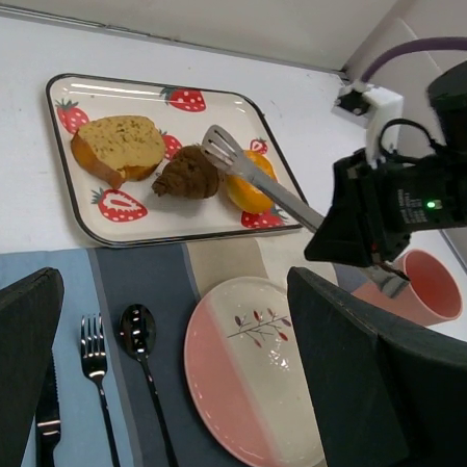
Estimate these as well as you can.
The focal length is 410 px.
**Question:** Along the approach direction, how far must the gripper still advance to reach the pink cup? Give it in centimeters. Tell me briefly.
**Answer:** The pink cup: 18.4 cm.

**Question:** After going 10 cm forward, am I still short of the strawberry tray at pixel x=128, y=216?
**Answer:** yes

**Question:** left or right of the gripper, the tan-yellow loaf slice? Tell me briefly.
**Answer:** Left, as far as I can tell.

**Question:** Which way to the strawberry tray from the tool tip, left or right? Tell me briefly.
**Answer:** Left!

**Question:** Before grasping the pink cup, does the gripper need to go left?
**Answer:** no

